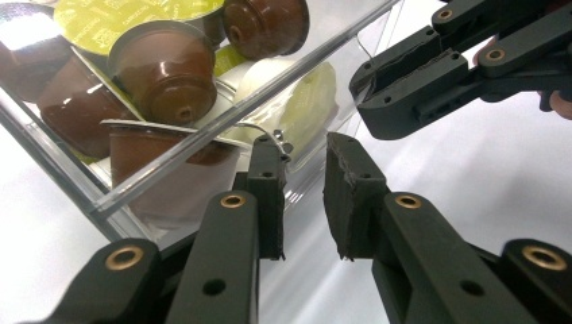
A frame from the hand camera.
- Between the point at 484,66 and the point at 8,209, which is further from where the shot was taken?
- the point at 8,209
- Which is at less depth: the point at 395,47 or the point at 302,191?
- the point at 395,47
- Estimate the distance that separates the point at 8,209 and the point at 335,294. [cm] Roughly is fine.
- 20 cm
